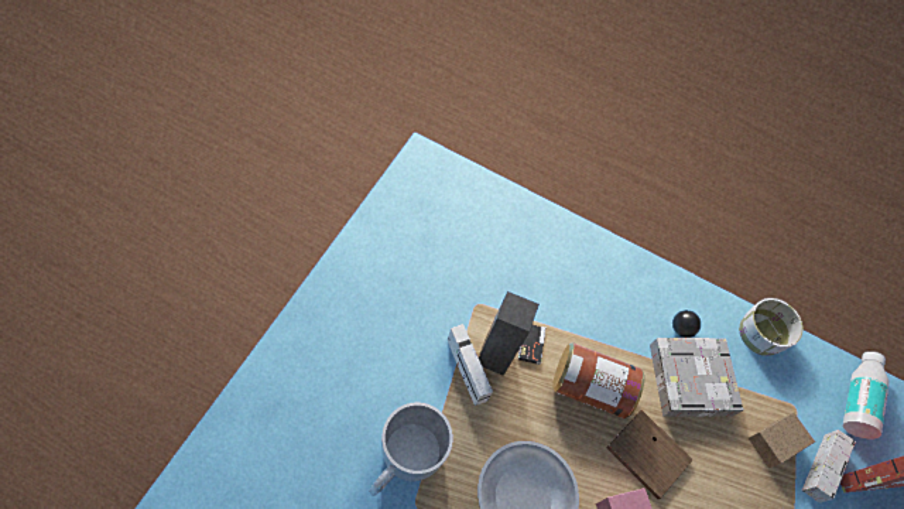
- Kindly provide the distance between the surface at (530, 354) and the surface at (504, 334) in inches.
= 5.6
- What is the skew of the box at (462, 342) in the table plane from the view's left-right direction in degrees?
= 68
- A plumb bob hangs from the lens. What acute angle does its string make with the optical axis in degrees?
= 30
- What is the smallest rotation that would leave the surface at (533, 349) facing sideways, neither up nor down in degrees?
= 90
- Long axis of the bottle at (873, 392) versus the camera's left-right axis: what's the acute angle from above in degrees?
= 64
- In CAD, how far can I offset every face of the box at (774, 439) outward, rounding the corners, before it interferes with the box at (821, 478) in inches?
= 0.9
